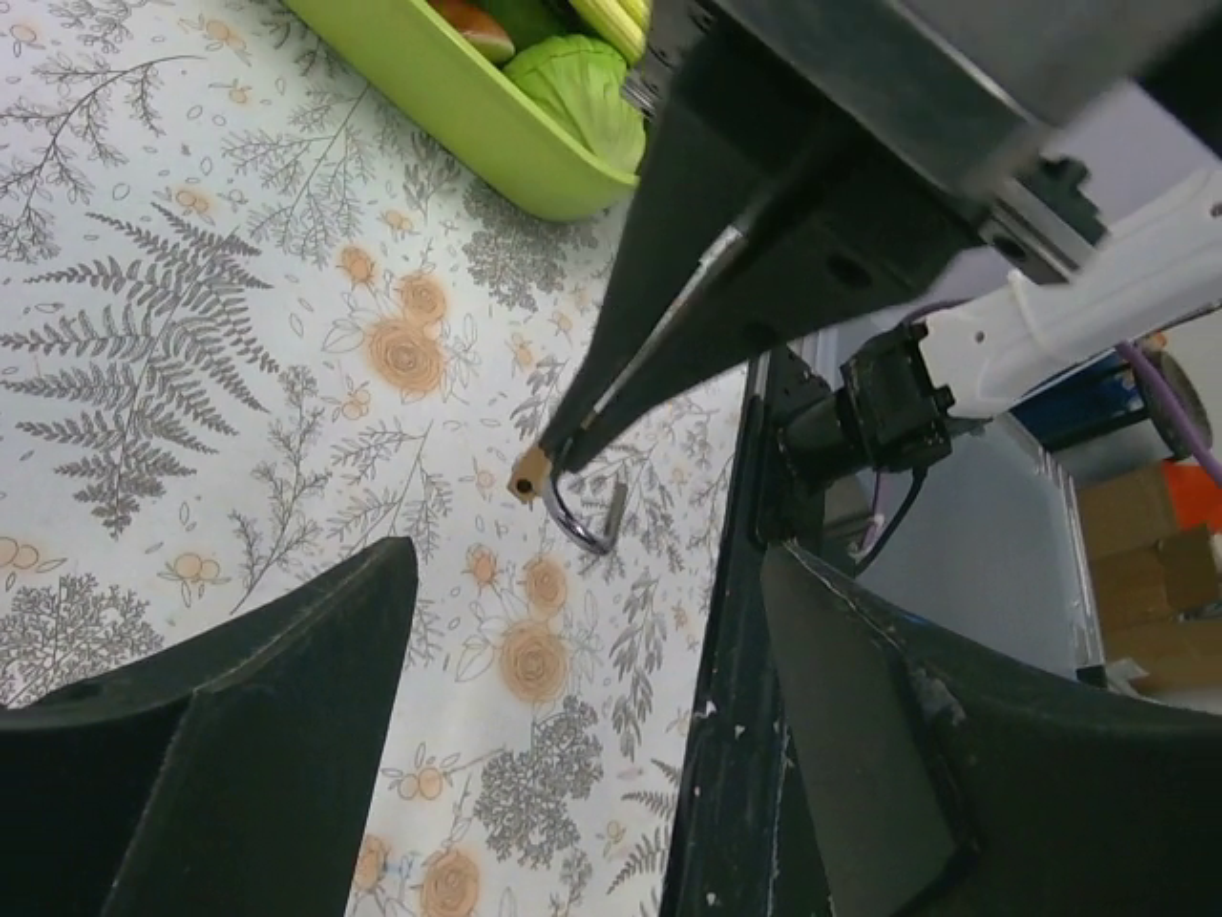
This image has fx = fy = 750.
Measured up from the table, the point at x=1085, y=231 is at 298 millimetres.
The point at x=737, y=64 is 278 millimetres above the table.
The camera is 320 millimetres above the table.
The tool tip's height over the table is 207 millimetres.
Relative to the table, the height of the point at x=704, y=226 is 253 millimetres.
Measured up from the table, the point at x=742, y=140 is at 274 millimetres.
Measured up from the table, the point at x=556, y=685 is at 0 millimetres.
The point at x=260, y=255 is 0 millimetres above the table.
